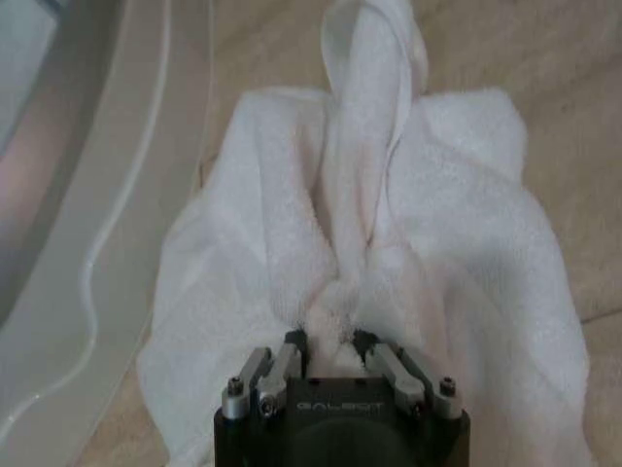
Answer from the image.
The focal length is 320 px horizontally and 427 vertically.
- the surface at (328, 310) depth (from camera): 19.2 centimetres.
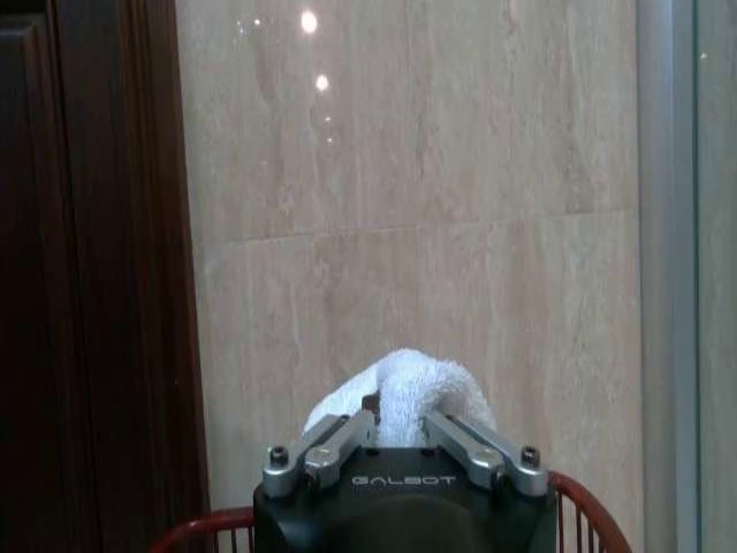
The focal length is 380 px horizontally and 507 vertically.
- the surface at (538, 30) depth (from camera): 41.1 centimetres.
